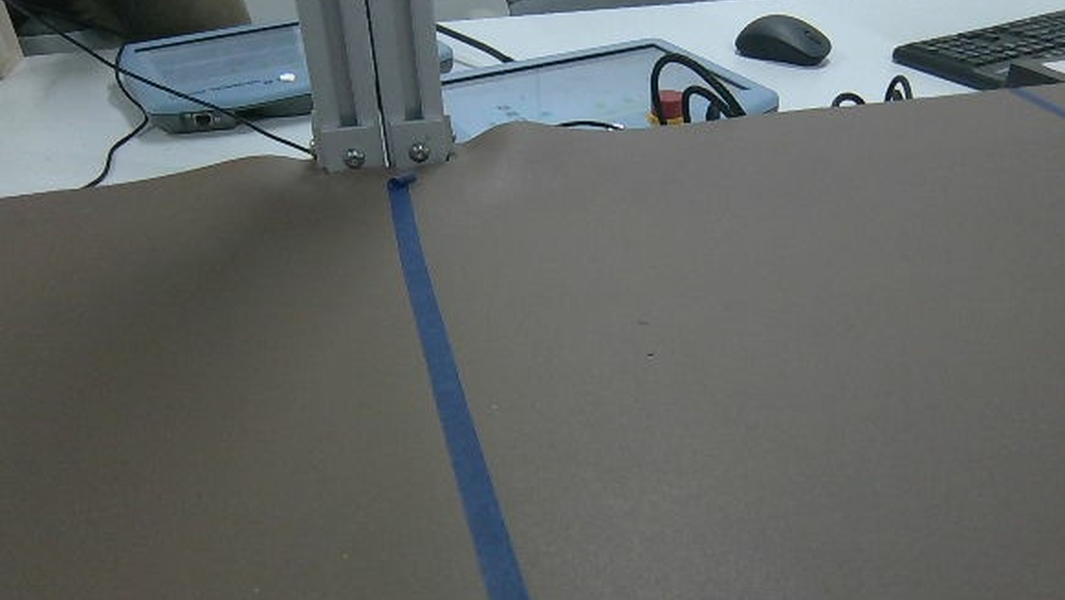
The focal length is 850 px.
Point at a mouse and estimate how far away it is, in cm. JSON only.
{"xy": [776, 37], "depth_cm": 91.6}
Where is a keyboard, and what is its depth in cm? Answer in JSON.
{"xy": [976, 59], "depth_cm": 87.5}
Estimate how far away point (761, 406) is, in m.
0.283
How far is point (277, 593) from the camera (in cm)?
22.0
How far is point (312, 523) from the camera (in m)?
0.240
